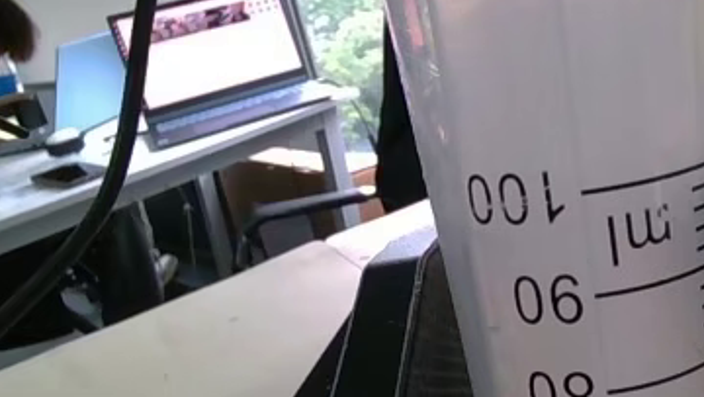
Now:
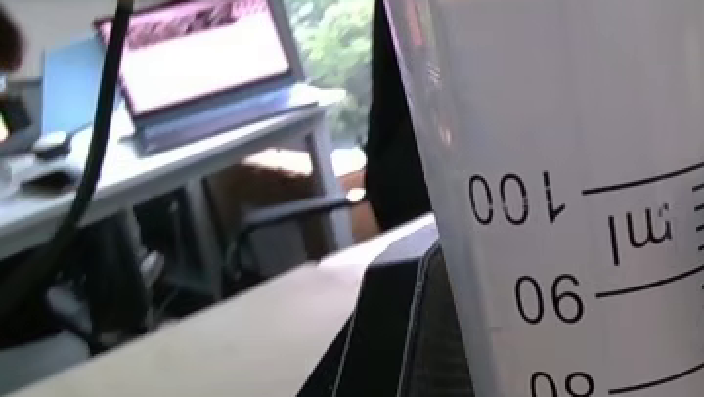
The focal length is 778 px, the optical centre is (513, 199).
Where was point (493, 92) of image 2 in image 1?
moved
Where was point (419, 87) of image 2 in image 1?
on the gripper
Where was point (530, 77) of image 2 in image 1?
moved
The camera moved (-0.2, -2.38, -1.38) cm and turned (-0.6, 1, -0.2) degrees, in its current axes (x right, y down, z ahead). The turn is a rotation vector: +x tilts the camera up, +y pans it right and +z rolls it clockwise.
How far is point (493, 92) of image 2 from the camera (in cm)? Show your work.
In image 1: it moved, so can't triangulate
Estimated depth ~ 7.3 cm
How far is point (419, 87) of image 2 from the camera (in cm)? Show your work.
In image 1: it moves with the camera, so can't triangulate
Estimated depth ~ 7.8 cm
